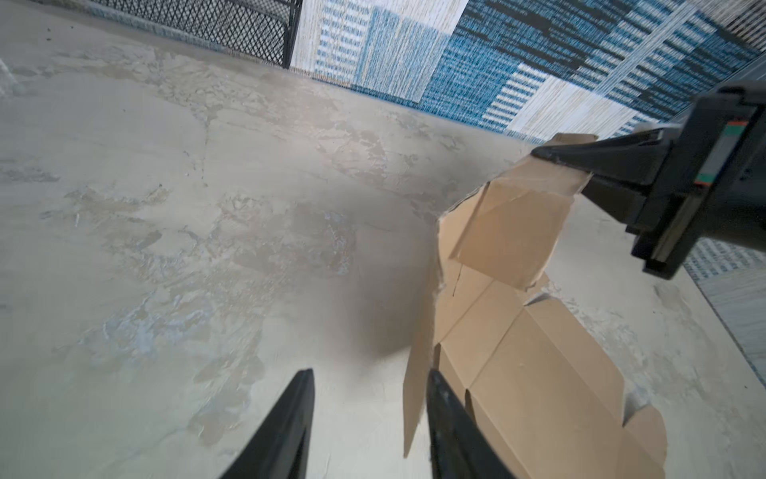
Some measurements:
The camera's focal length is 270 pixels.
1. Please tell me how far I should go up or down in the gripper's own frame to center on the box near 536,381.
Down: 6.9 inches.
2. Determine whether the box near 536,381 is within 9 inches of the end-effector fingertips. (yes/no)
No.
